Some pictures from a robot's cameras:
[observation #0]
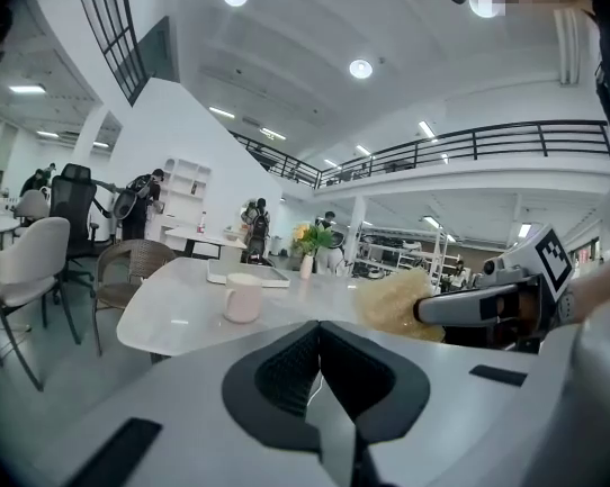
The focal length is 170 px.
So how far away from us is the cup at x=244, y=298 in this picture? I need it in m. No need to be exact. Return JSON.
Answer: {"result_m": 0.3}
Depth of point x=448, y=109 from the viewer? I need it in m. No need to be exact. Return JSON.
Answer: {"result_m": 2.4}
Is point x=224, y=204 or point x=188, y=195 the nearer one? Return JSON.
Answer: {"result": "point x=188, y=195"}
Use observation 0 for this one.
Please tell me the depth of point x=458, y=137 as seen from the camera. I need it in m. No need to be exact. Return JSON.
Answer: {"result_m": 2.2}
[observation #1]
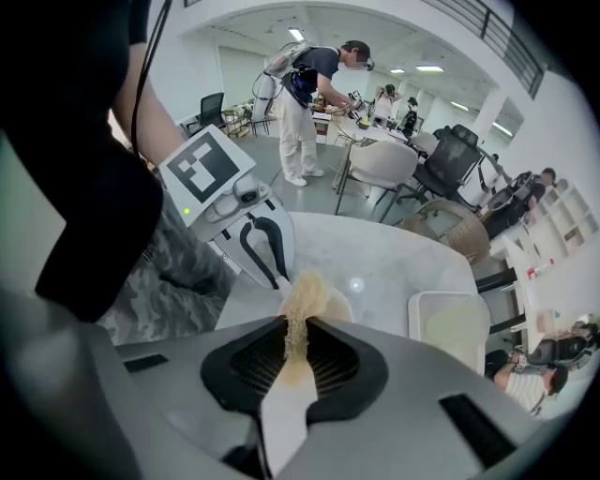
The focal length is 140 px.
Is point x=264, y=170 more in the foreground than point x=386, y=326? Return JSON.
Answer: {"result": false}
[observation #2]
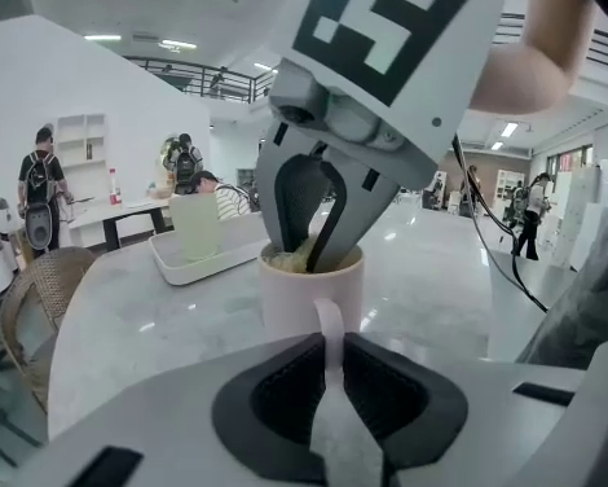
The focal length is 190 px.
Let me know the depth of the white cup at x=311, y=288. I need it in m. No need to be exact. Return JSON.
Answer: {"result_m": 0.1}
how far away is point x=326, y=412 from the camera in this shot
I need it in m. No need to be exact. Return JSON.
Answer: {"result_m": 0.1}
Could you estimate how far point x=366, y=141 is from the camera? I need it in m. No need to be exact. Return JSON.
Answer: {"result_m": 0.1}
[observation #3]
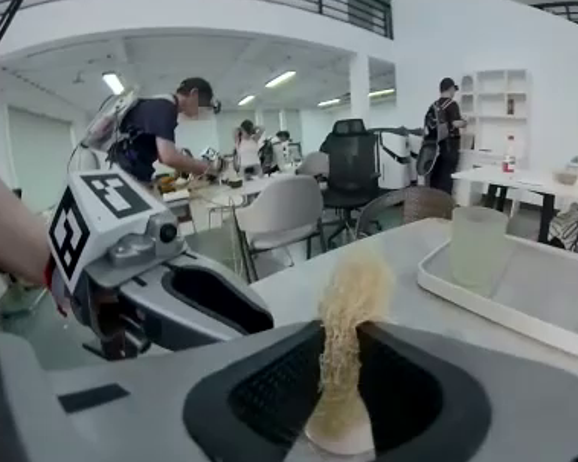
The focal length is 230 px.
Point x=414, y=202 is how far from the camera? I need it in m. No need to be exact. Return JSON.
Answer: {"result_m": 1.1}
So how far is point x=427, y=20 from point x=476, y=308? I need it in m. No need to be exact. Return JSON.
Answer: {"result_m": 4.1}
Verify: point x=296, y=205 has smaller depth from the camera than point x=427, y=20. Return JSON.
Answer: {"result": true}
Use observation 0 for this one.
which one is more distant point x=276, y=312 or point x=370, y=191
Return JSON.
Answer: {"result": "point x=370, y=191"}
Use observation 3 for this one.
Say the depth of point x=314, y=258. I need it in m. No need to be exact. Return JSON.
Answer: {"result_m": 0.4}
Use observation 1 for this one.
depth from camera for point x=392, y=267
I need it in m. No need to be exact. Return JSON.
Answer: {"result_m": 0.3}
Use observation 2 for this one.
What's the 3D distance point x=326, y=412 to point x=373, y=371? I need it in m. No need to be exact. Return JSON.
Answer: {"result_m": 0.1}
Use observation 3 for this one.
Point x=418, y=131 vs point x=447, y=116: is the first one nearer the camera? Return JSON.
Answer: {"result": false}
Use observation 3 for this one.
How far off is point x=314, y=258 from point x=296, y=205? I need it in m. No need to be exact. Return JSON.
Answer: {"result_m": 0.7}
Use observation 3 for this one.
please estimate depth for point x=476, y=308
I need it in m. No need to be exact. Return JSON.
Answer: {"result_m": 0.2}
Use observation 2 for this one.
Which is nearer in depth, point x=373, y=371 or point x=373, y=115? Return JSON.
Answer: {"result": "point x=373, y=371"}
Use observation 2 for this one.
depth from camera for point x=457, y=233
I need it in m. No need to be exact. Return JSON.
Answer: {"result_m": 0.5}
